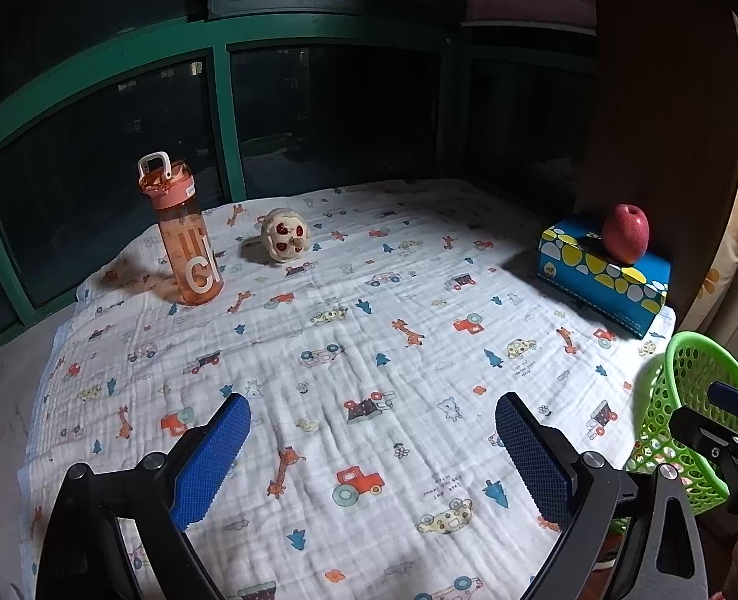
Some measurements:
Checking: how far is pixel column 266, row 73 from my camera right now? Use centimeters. 50.0 cm.
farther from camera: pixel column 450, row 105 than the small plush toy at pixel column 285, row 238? Yes.
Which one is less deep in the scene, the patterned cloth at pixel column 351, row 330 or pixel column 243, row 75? The patterned cloth at pixel column 351, row 330.
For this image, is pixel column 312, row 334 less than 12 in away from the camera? No.
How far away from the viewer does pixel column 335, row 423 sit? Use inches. 11.1 in.
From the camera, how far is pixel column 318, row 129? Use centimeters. 63.9 cm.
